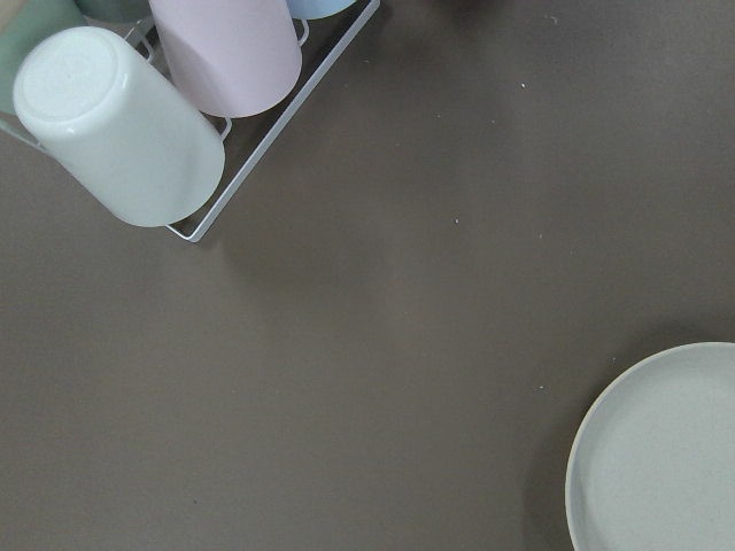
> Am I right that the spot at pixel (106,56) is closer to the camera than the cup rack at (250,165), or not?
Yes
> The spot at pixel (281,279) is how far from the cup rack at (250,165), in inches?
Somewhere around 3.3 inches.
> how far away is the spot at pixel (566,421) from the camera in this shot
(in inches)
About 14.4 inches.
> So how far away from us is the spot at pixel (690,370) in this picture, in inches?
Around 14.2 inches.
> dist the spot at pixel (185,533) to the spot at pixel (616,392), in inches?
They're about 12.0 inches apart.
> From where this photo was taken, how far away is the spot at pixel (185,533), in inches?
It's roughly 14.3 inches from the lens.
